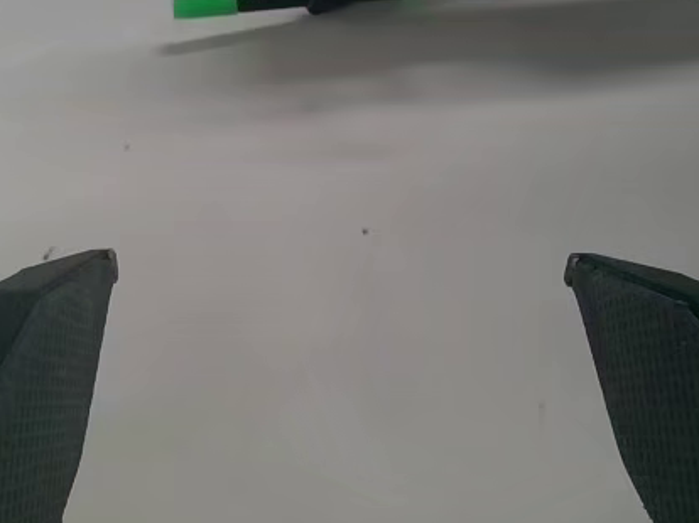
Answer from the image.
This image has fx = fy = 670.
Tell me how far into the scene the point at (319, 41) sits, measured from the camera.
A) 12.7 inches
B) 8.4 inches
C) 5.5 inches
A
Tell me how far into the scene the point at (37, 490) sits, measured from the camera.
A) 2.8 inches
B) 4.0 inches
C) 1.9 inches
A
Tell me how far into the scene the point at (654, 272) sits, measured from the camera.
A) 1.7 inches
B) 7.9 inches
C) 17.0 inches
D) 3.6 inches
D
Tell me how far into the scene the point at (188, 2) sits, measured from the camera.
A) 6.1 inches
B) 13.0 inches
B
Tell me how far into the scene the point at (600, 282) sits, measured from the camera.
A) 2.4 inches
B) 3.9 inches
B
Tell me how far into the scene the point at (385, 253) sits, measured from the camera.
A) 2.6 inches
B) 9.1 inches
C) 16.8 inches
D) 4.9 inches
B
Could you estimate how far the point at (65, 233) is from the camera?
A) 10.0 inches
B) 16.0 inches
A
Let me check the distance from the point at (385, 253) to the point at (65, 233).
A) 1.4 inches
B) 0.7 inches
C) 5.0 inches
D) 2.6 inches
C
